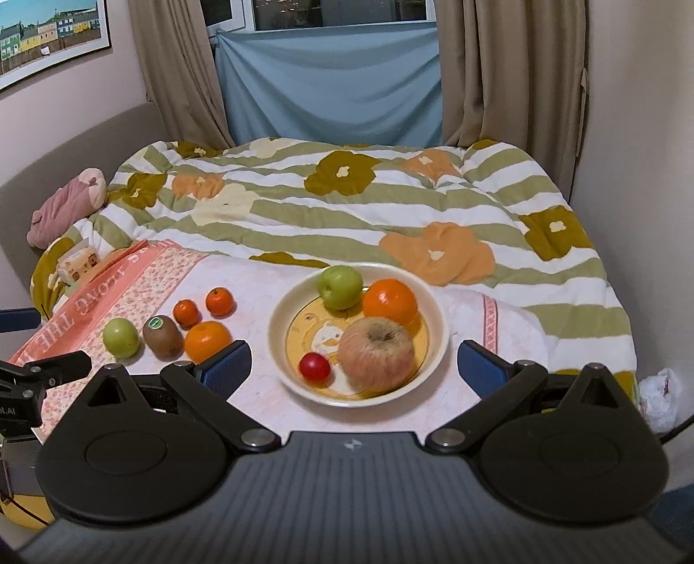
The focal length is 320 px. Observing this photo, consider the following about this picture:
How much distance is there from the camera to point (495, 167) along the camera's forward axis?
1007mm

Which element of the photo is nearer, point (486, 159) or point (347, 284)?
point (347, 284)

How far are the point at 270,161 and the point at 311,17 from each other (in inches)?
31.09

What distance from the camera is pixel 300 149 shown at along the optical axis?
4.004 feet

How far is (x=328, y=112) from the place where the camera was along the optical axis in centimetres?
148.8

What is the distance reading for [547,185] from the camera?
34.92 inches

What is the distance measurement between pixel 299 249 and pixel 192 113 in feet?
4.087

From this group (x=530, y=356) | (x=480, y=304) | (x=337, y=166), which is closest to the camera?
(x=530, y=356)

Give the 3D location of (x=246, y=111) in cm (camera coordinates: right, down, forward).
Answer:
(-57.5, -85.6, 156.9)

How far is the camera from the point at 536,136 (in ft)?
3.748

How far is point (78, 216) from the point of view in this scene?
880mm

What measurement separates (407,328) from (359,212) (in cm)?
59.0

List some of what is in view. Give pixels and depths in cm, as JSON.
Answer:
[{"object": "big russet apple", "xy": [376, 354], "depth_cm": 26.9}, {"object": "kiwi", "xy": [162, 336], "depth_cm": 34.6}, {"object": "plate", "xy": [278, 343], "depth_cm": 34.8}, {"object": "green apple", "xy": [339, 287], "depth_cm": 37.2}, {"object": "small red fruit", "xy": [315, 368], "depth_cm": 30.7}]

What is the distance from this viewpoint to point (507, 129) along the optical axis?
1.086m

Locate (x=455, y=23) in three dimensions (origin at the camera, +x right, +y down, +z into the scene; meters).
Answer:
(0.388, -0.907, 0.903)

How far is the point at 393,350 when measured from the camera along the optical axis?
0.273 m

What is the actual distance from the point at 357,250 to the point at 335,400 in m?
0.534
